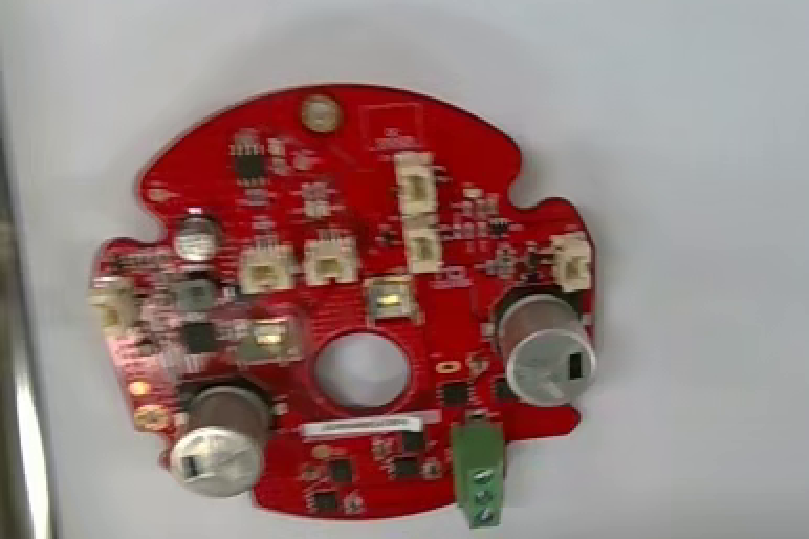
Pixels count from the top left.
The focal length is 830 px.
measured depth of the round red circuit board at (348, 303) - 15 cm
